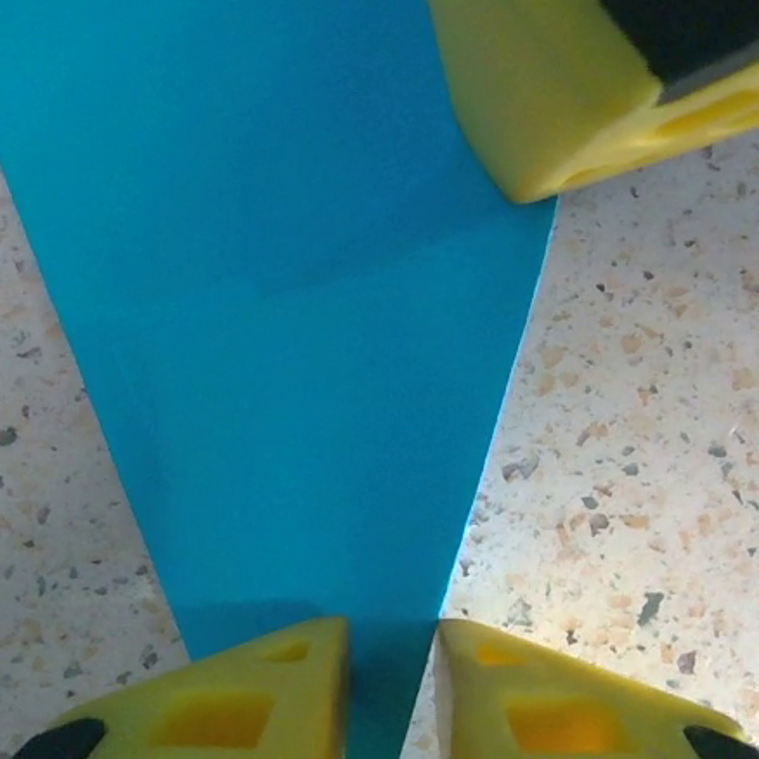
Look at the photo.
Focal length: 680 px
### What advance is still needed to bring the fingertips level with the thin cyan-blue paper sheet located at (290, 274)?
4.8 centimeters

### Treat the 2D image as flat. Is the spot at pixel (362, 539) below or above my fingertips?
above

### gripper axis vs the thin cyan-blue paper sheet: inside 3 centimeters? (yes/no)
no

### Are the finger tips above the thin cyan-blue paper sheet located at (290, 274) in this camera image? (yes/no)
no

